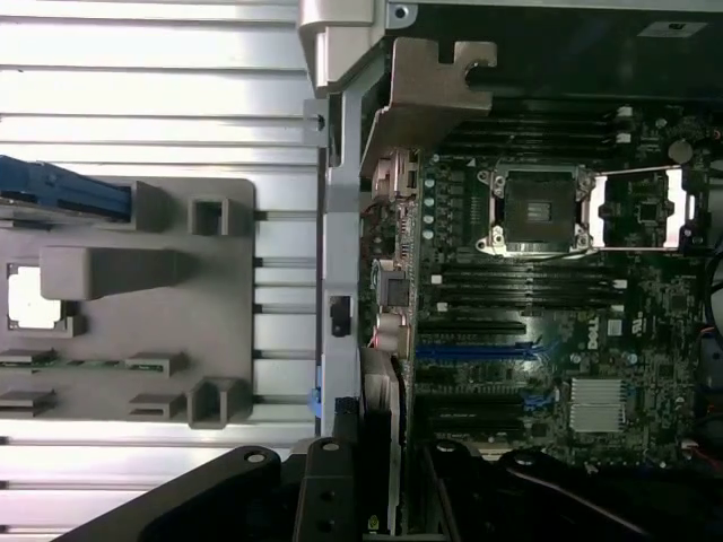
**Question:** From the camera, how far is the point at (712, 254)? Measure in cm.
**Answer:** From the lens, the point at (712, 254) is about 35.9 centimeters away.

**Question:** Please report the distance between the lens and the point at (160, 119). Measure in cm.
**Answer:** In this image, the depth of the point at (160, 119) is roughly 37.7 centimeters.

**Question:** Tell me how much more distant the point at (120, 197) is than the point at (311, 115). Measure in cm.
**Answer:** The extra depth of the point at (120, 197) over the point at (311, 115) is 10.0 centimeters.

